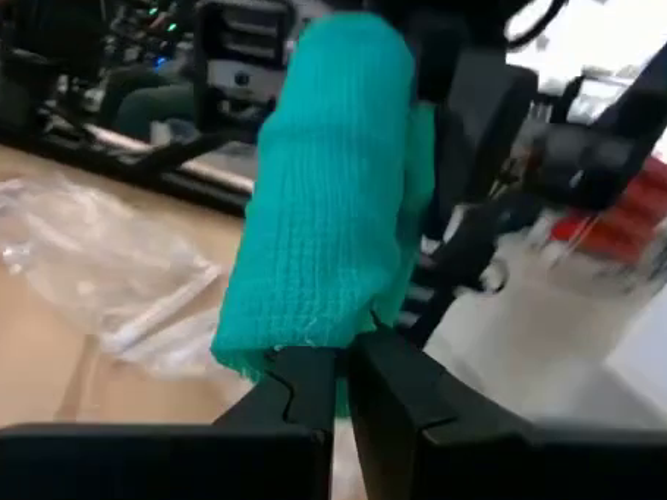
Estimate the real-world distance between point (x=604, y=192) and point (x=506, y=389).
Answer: 90.1in
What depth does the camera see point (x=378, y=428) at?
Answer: 2.9in
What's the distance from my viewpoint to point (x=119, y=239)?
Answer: 15.1in
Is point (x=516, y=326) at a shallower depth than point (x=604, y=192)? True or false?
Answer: false
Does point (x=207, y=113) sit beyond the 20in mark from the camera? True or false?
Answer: false
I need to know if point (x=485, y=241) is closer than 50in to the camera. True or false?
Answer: true
